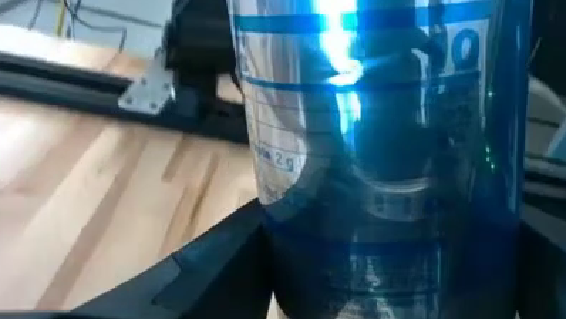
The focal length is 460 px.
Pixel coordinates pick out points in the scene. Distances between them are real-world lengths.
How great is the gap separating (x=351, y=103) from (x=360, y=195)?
16 mm

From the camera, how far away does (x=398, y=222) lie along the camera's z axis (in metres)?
0.076

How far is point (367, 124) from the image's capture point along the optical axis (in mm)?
72

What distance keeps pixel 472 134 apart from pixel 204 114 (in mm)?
559

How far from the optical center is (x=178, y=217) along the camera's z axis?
19.50 inches

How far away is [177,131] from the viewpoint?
0.613 metres

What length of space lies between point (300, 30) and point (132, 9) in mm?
3164

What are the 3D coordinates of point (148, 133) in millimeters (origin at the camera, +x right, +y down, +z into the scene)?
(-164, -34, 599)

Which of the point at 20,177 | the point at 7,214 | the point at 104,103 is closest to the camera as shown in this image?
the point at 7,214

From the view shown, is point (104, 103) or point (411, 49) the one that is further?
point (104, 103)

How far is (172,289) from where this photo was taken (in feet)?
0.221

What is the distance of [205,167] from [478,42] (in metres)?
0.513

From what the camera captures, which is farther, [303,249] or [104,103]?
[104,103]

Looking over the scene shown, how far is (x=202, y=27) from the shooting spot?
1.723ft

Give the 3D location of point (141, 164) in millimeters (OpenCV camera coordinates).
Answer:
(-158, 5, 551)

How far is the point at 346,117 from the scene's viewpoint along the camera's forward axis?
73mm

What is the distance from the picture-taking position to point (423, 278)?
0.079m

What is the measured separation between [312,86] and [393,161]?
1.8cm

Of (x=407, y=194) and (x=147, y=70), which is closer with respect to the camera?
(x=407, y=194)

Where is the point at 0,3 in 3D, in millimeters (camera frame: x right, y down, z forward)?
(-1514, -849, 2673)

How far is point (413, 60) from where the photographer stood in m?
0.068

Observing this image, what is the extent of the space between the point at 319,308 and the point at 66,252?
1.334 feet

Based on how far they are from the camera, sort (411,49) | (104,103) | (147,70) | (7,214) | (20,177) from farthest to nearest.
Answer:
(147,70) → (104,103) → (20,177) → (7,214) → (411,49)
